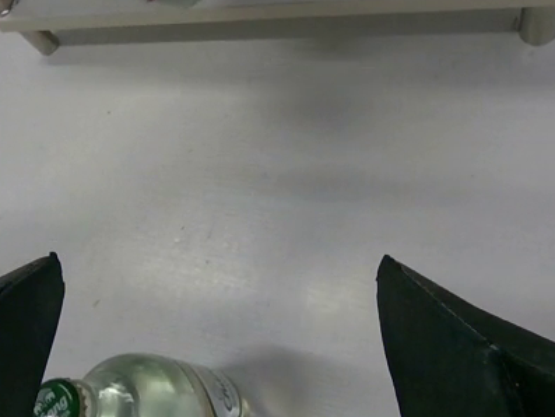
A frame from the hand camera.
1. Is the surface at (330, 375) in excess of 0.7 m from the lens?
no
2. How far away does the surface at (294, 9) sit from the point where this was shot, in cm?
~39.7 cm
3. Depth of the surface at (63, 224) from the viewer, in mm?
~471 mm
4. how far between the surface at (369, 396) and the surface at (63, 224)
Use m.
~0.294 m
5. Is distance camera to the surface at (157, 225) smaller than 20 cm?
no
